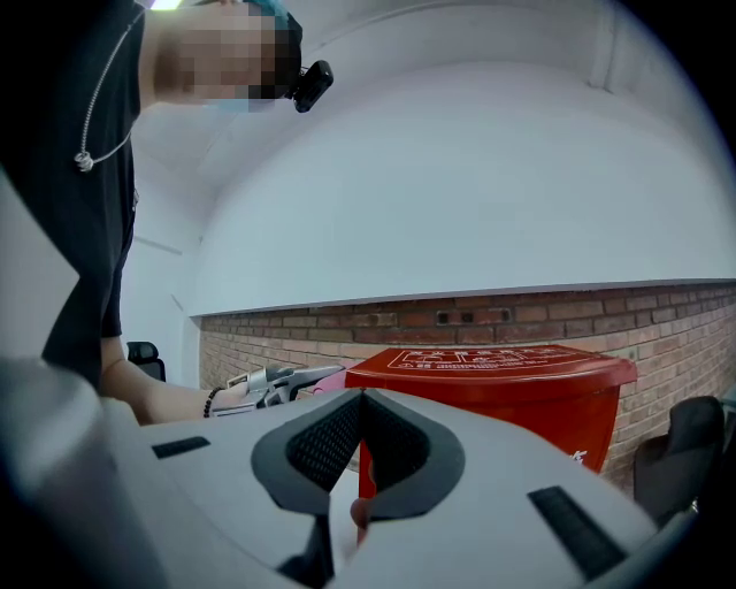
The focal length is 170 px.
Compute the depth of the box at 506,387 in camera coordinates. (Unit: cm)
13.3 cm.
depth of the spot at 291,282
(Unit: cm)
64.1 cm.
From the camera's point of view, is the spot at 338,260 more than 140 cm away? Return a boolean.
False
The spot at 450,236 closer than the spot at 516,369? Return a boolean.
False
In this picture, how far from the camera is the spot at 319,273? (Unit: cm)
59.0 cm.
